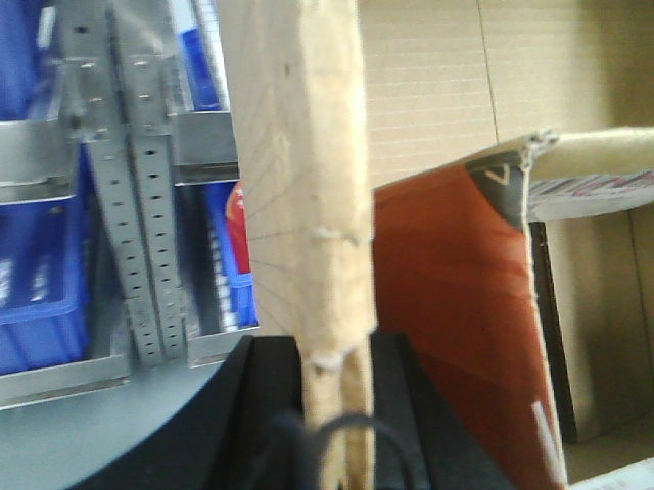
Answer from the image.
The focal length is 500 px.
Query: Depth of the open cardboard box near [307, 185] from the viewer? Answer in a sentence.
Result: It's about 7.9cm away.
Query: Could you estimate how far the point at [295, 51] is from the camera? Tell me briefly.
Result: About 7.7cm.
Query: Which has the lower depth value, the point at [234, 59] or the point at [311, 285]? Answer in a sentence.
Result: The point at [311, 285] sits closer.
